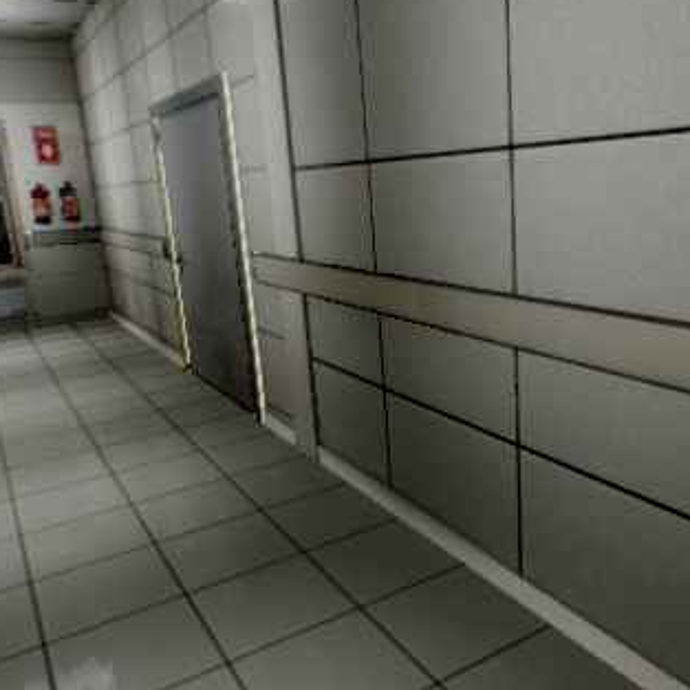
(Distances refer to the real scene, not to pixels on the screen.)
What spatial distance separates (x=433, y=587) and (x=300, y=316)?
168 centimetres

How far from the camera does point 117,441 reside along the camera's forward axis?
4.66 meters

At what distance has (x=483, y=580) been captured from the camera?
2687 mm

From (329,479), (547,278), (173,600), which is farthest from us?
(329,479)

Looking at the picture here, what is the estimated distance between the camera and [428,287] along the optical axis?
2.63 meters

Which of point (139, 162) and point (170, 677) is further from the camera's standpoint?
point (139, 162)

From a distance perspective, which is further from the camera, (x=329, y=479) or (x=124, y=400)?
(x=124, y=400)

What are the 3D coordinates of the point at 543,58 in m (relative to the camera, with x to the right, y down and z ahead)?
(0.58, -0.83, 1.99)

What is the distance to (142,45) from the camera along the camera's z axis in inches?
228

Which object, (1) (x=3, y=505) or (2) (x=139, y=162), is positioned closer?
(1) (x=3, y=505)

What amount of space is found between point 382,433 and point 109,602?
4.32ft

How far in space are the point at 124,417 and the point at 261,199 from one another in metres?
2.00

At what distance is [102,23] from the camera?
22.6 feet

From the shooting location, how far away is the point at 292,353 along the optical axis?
13.3 feet

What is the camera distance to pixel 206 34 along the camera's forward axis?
14.5ft

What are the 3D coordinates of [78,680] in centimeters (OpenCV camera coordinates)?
(-86, 110, 241)

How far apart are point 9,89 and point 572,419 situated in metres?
8.37

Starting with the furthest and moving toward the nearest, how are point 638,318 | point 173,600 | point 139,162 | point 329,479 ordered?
point 139,162
point 329,479
point 173,600
point 638,318

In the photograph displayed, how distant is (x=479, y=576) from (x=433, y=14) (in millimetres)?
2080

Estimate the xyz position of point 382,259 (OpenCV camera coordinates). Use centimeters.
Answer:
(17, -37, 301)

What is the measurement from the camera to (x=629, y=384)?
1.91m

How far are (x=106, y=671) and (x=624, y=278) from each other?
2.08 m

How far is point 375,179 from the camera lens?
9.67ft
